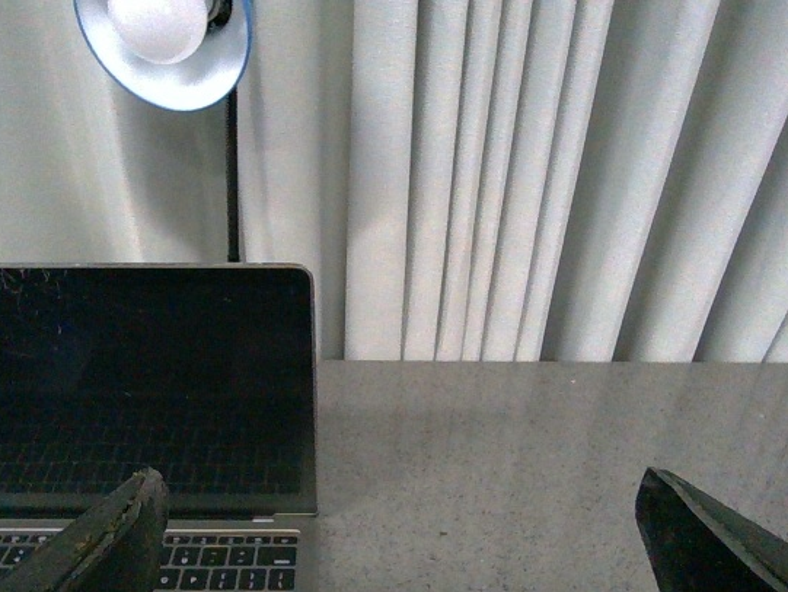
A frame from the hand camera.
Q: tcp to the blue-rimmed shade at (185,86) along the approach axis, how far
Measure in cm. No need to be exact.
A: Something like 35 cm.
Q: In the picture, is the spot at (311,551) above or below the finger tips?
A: The spot at (311,551) appears below the finger tips in the picture.
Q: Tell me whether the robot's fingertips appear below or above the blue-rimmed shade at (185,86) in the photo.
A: The robot's fingertips appear below the blue-rimmed shade at (185,86) in the photo.
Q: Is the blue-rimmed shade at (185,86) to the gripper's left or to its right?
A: That's left.
